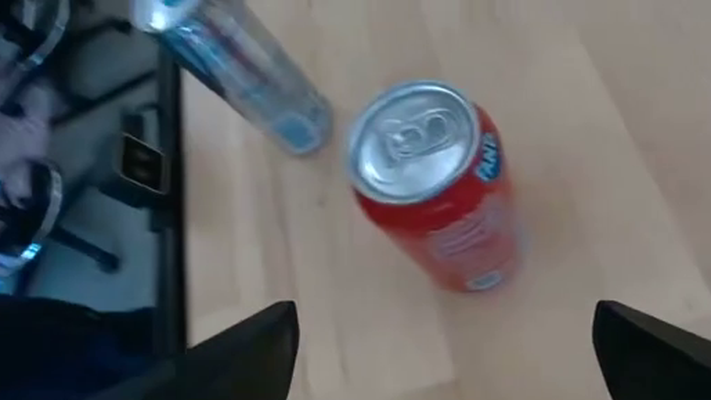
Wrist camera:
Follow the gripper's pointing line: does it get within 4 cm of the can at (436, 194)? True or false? True
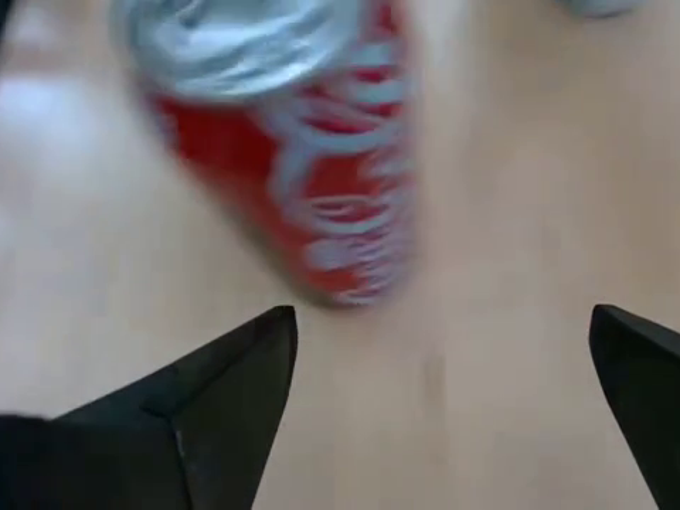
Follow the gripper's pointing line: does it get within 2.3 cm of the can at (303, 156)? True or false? False
